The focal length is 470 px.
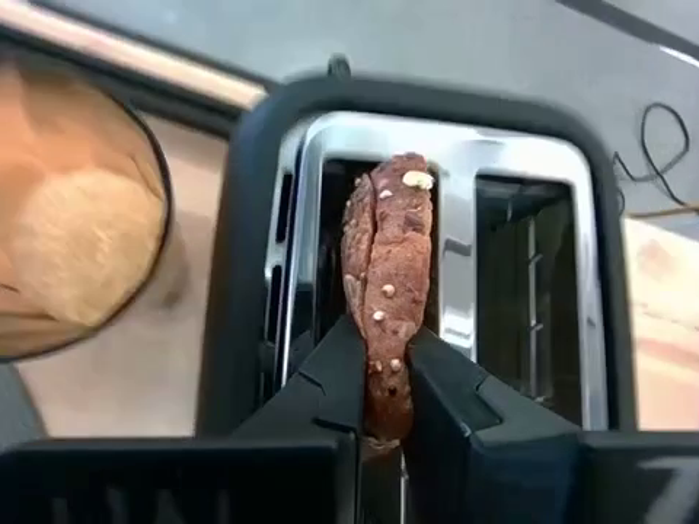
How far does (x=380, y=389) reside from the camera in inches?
3.50

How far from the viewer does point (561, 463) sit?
41mm

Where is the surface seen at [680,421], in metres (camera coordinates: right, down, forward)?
(0.241, 0.116, 0.348)

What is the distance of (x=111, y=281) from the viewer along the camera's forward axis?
21.1 centimetres

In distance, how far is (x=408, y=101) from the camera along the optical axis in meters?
0.15

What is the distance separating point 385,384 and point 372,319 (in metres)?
0.01

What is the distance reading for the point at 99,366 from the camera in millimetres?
278

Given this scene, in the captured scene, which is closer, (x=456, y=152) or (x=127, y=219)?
(x=456, y=152)

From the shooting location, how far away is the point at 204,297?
0.30 m

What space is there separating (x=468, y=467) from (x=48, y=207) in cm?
21.6

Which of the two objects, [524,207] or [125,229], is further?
[125,229]

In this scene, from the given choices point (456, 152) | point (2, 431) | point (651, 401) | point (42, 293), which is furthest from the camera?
point (651, 401)

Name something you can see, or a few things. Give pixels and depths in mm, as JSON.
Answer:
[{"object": "brown toast slice", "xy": [389, 277], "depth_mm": 100}]

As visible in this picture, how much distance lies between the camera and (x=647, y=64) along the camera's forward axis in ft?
4.75

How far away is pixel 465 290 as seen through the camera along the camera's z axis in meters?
0.13

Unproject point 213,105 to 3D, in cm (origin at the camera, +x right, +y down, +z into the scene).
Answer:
(-8.5, -9.8, 29.7)

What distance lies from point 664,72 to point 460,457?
1.79 meters

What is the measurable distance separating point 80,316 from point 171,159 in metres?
0.13
